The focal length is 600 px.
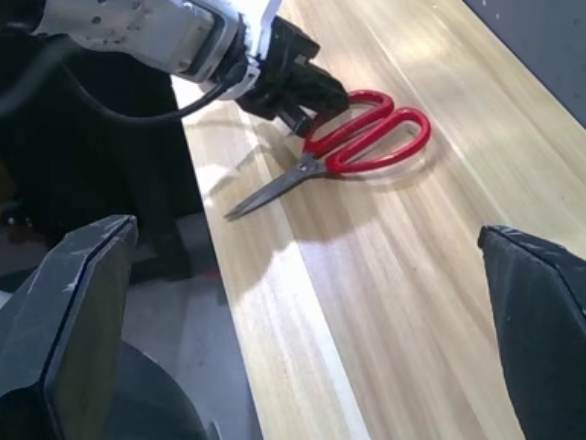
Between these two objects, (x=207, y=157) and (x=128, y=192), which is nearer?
(x=207, y=157)

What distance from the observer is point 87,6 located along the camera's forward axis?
306 millimetres

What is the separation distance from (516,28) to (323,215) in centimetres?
24.7

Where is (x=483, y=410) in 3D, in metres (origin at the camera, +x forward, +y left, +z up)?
(0.324, -0.100, -0.100)

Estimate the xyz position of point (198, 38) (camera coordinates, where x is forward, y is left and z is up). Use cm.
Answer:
(36.6, 5.8, 11.1)

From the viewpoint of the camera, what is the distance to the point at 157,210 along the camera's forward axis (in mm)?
953

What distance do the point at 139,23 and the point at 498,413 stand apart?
0.287 m

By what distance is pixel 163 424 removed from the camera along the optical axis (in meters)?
0.457

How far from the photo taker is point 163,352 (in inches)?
39.98

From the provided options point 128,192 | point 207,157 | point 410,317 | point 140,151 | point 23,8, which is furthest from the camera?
point 128,192

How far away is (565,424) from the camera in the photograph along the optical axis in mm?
94

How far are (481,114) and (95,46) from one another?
0.968 ft

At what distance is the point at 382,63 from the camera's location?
20.80 inches

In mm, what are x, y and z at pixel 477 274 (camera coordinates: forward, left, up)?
(379, -113, -34)

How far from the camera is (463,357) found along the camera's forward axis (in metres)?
0.344

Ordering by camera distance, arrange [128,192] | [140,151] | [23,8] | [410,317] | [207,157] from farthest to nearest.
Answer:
[128,192]
[140,151]
[207,157]
[410,317]
[23,8]

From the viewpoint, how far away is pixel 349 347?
351 millimetres

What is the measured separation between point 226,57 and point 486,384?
0.246 metres

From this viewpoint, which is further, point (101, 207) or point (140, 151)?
point (101, 207)

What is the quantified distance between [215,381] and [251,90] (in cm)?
67.5

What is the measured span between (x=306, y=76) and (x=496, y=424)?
0.814 feet

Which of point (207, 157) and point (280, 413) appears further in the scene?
point (207, 157)

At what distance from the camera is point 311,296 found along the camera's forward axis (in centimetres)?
37.5
